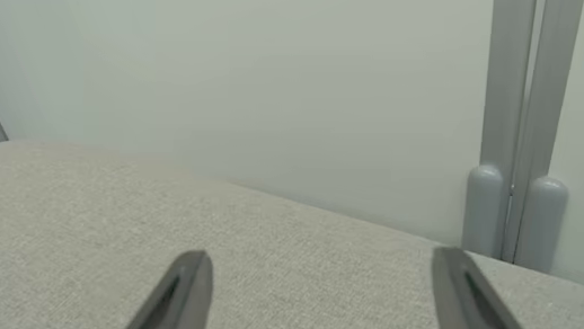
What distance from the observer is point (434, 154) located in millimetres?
650

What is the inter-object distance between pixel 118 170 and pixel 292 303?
0.779 ft

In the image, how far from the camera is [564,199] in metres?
0.588

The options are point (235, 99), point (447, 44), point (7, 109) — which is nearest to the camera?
point (447, 44)

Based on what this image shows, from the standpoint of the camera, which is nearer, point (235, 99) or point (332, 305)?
point (332, 305)

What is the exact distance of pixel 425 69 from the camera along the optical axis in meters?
0.601

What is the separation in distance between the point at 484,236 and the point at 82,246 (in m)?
0.470

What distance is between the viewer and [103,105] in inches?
37.65

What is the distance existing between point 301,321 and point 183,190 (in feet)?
0.597

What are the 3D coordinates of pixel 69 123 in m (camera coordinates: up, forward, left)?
(0.074, 1.042, 0.409)

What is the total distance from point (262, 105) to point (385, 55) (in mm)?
201

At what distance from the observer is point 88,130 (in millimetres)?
1017

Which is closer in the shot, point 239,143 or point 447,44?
point 447,44

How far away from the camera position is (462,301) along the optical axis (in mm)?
92

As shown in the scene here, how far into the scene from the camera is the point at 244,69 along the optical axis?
29.23 inches

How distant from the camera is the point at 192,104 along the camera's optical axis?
0.835 meters

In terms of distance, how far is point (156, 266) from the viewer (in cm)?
35.0

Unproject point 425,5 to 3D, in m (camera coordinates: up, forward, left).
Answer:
(0.156, 0.565, -0.133)

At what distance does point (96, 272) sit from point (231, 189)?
0.126m

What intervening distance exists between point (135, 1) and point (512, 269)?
635mm

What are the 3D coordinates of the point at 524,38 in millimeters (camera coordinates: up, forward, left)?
(117, 530, -218)

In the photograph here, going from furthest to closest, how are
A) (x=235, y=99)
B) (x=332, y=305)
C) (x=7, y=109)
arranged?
(x=7, y=109) > (x=235, y=99) > (x=332, y=305)
